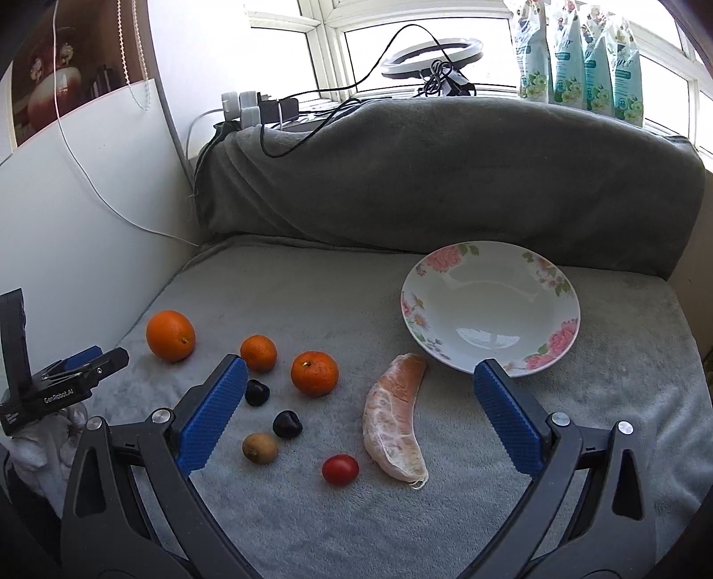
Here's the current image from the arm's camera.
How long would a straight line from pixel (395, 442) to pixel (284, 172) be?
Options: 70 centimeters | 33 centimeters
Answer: 33 centimeters
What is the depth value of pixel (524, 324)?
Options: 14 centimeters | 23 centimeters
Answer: 23 centimeters
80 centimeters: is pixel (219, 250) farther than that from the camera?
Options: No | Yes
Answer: No
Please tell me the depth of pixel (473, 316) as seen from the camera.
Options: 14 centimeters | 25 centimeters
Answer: 25 centimeters
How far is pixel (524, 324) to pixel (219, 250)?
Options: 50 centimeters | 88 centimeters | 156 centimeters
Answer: 50 centimeters
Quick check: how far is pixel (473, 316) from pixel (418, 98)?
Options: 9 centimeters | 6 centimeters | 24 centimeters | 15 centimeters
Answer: 24 centimeters
